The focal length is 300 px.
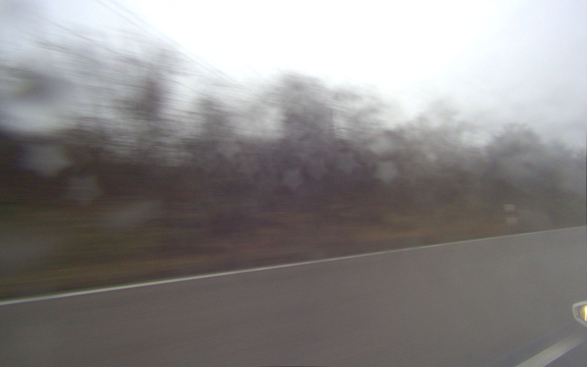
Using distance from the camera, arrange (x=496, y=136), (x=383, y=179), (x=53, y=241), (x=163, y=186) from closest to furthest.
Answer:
1. (x=53, y=241)
2. (x=163, y=186)
3. (x=383, y=179)
4. (x=496, y=136)

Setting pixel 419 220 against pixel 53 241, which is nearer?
pixel 53 241

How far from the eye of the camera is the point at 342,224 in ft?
34.5

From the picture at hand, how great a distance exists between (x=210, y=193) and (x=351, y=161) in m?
6.90

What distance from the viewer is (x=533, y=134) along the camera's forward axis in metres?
21.6

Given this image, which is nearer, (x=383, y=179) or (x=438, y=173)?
(x=383, y=179)

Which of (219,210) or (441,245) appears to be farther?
(219,210)

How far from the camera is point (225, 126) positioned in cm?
1186

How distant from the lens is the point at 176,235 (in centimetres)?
789

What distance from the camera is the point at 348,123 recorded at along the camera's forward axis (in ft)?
44.0

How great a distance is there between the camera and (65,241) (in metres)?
6.71

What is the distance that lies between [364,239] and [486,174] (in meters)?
14.0

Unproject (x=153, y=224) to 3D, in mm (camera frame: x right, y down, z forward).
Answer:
(-3729, 972, 7881)

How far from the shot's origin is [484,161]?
19.0 meters

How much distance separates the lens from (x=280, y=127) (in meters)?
11.7

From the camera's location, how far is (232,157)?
11166mm

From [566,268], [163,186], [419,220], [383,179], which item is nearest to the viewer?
[566,268]

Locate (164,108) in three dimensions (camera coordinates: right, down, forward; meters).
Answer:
(-4.09, -2.32, 9.41)

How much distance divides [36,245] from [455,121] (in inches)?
775

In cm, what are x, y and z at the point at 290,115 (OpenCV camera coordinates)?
(-20, -261, 1166)

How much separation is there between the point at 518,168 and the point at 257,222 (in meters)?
20.3

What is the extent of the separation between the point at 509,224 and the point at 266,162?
960cm

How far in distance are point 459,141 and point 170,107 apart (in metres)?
15.8
